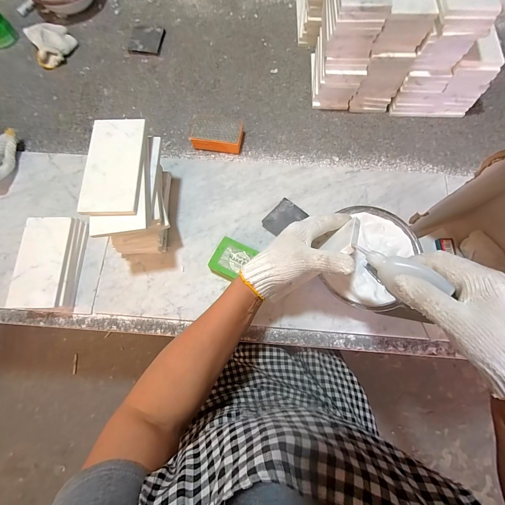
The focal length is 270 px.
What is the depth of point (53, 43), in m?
0.602
